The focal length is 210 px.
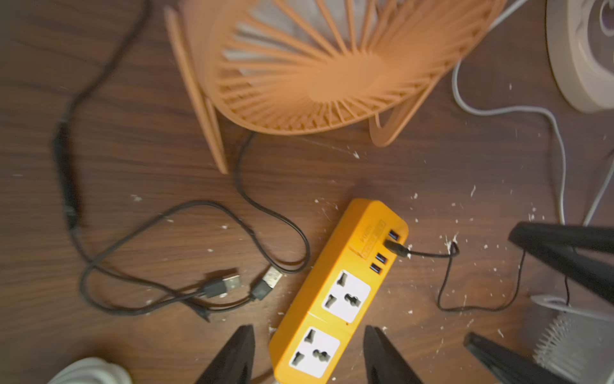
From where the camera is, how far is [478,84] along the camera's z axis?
242 mm

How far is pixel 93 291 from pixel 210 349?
0.09 metres

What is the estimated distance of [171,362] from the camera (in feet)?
0.55

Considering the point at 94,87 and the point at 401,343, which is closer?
the point at 94,87

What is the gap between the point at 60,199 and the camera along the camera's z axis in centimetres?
14.2

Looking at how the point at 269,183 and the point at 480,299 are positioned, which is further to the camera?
the point at 480,299

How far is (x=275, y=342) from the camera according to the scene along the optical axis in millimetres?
189

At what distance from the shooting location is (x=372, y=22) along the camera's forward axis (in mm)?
79

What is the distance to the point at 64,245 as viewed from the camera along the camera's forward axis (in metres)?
0.14

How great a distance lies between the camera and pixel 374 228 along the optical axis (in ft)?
0.63

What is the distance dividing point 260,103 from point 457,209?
9.96 inches

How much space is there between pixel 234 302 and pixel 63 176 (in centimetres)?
14.4

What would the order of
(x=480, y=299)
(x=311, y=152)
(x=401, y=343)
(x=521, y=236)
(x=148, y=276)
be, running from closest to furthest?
(x=521, y=236) → (x=148, y=276) → (x=311, y=152) → (x=401, y=343) → (x=480, y=299)

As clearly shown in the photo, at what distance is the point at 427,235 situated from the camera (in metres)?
0.24

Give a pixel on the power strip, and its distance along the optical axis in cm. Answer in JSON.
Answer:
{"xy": [332, 293], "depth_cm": 18.1}

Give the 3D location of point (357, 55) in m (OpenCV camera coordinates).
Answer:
(0.022, -0.059, 0.092)

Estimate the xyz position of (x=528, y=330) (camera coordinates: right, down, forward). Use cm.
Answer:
(32.4, 17.2, 31.2)

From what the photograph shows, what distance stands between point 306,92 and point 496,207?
0.29 m
